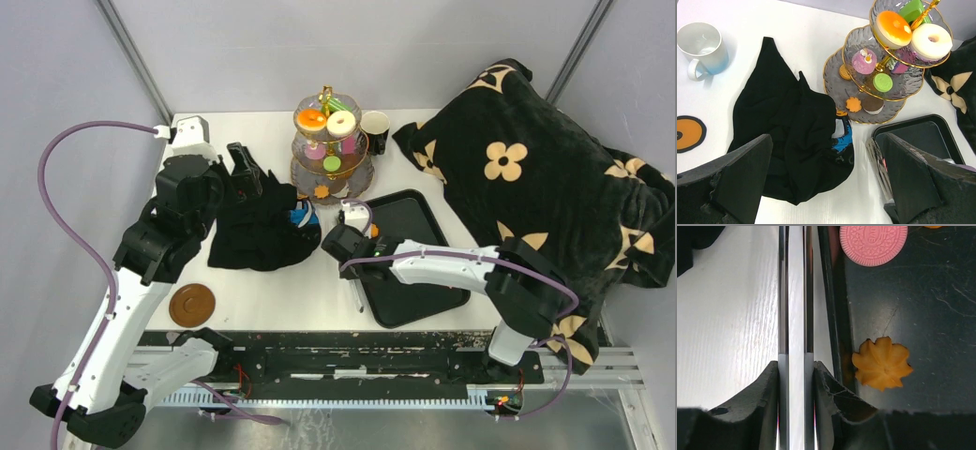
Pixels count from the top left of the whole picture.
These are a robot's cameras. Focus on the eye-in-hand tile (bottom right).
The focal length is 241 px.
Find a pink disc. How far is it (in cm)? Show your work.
Position in the image: (874, 234)
Edge pixels: (839, 235), (906, 235)
Size in the image = 906 − 839 = 67 px
Real size ≈ 4.4 cm
Depth = focal length × real size / size in the image = 241 × 4.4 / 67 = 15.8 cm
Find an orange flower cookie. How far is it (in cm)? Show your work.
Position in the image: (881, 362)
Edge pixels: (856, 369), (908, 357)
Size in the image = √((908 − 856)² + (369 − 357)²) = 53 px
Real size ≈ 4.0 cm
Depth = focal length × real size / size in the image = 241 × 4.0 / 53 = 18.2 cm
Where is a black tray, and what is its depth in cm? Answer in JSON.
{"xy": [953, 314], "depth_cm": 17.2}
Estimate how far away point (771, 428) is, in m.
0.096
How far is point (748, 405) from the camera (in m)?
0.080
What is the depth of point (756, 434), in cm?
6.5
